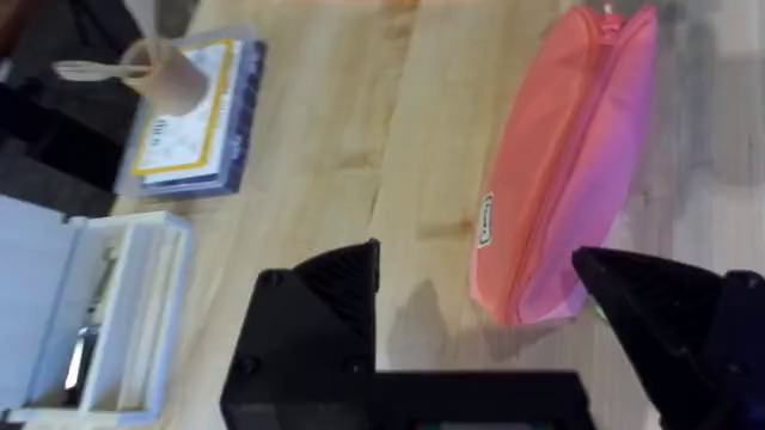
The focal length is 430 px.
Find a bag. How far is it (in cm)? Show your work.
Pixel: (575, 129)
Edges: (502, 140), (629, 182)
Apparent size = √((629 − 502)² + (182 − 140)²) = 134 px
Physical size ≈ 8.8 cm
Depth = focal length × physical size ÷ apparent size = 430 × 8.8 ÷ 134 = 28.2 cm
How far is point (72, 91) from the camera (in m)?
2.011
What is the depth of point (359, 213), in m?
0.391
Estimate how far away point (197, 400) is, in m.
0.378
